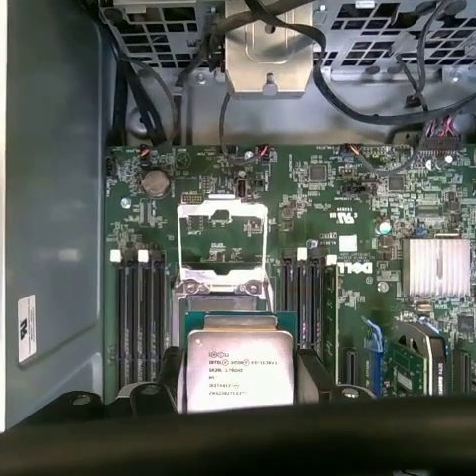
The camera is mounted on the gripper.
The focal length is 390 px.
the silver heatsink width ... 4.7 centimetres
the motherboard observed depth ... 29.3 centimetres
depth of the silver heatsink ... 28.1 centimetres
